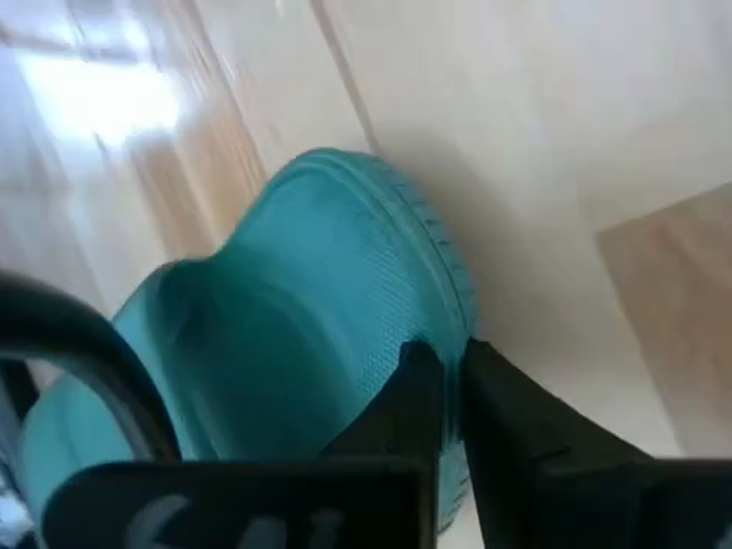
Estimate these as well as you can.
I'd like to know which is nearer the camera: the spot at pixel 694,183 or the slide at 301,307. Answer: The spot at pixel 694,183.
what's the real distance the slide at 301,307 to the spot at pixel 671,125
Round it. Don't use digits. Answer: Ten centimetres.
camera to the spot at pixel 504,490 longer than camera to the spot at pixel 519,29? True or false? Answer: False.
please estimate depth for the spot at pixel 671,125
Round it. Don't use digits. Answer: Eight centimetres.
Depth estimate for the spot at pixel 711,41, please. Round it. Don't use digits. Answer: Seven centimetres.
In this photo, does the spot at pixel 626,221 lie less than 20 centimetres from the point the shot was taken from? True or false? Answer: True.
